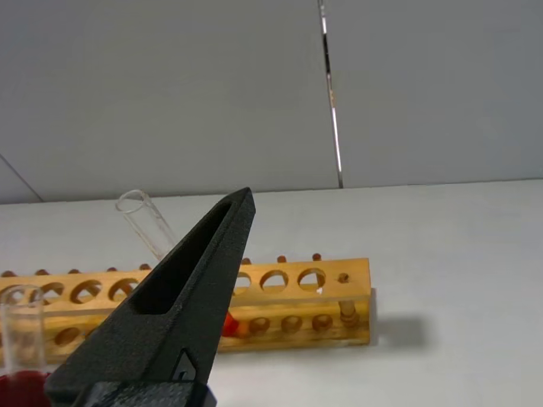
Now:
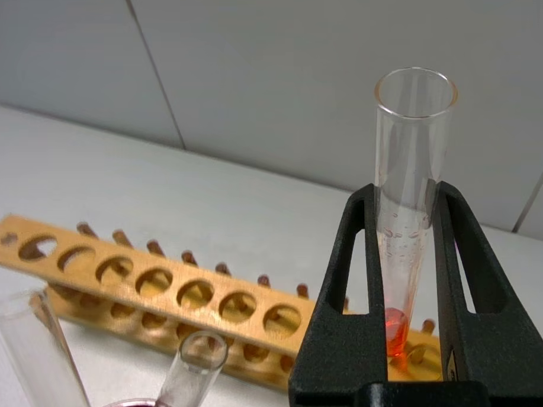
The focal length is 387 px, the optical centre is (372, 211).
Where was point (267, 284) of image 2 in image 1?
[114, 270]
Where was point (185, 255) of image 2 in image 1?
[38, 272]
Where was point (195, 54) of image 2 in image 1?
[16, 113]
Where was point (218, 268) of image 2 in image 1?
[69, 272]
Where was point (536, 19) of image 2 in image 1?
[266, 25]
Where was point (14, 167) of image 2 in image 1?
out of view
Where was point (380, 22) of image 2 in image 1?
[158, 53]
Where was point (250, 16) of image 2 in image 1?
[51, 71]
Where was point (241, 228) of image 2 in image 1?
[107, 250]
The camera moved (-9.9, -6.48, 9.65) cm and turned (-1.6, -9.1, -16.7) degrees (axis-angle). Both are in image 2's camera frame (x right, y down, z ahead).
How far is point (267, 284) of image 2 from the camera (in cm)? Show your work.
In image 1: (114, 270)
Lens distortion: small
Corrected for the turn = (114, 270) rotated by (1.6, 9.1, 16.7) degrees = (191, 193)
Parallax in y = 193 − 284 = -91 px
Pixels from centre = 193 − 211 = -18 px
Depth = (focal length × move down − pixels from centre × move ahead) ÷ parallax = (387 × (-6.48) − (-18) × 9.65) ÷ (-91) = (-2507.76 − (-173.7)) ÷ (-91) = -2334.06 ÷ (-91) = 25.6 cm
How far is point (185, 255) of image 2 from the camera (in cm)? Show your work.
In image 1: (38, 272)
Lens distortion: small
Corrected for the turn = (38, 272) rotated by (1.6, 9.1, 16.7) degrees = (131, 176)
Parallax in y = 176 − 255 = -79 px
Pixels from centre = 176 − 211 = -35 px
Depth = (focal length × move down − pixels from centre × move ahead) ÷ parallax = (387 × (-6.48) − (-35) × 9.65) ÷ (-79) = (-2507.76 − (-337.75)) ÷ (-79) = -2170.01 ÷ (-79) = 27.5 cm
